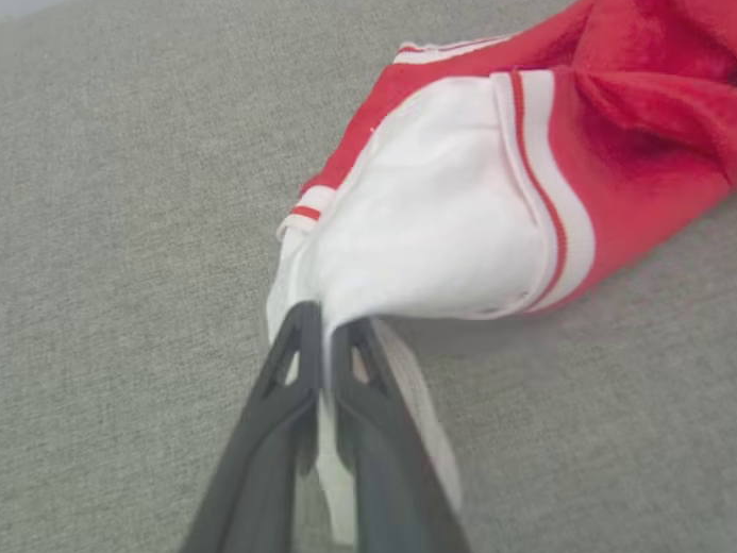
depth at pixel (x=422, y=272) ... 112 millimeters
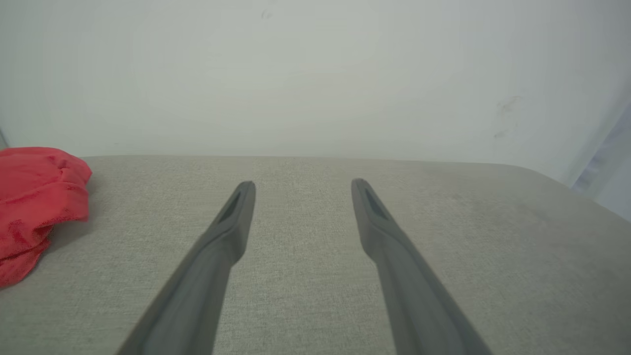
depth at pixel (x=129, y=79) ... 538 millimeters
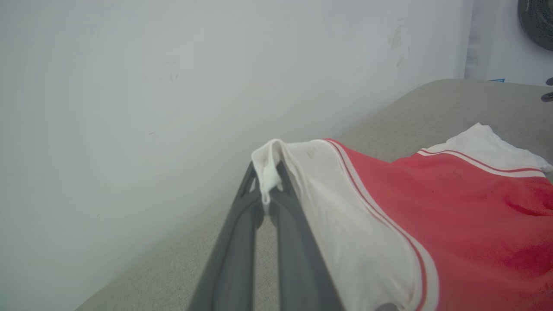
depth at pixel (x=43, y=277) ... 490 millimeters
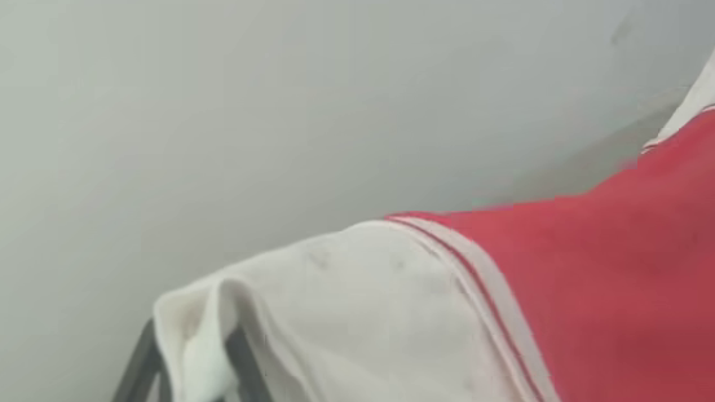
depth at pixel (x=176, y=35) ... 573 millimeters
